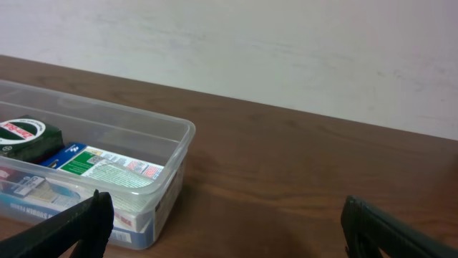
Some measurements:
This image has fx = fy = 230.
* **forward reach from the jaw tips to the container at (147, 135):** 20.7 cm
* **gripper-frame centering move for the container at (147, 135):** 10.9 cm to the left, then 6.8 cm down
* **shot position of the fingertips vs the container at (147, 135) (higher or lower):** Lower
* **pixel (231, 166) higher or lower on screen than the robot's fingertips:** Higher
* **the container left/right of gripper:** Left
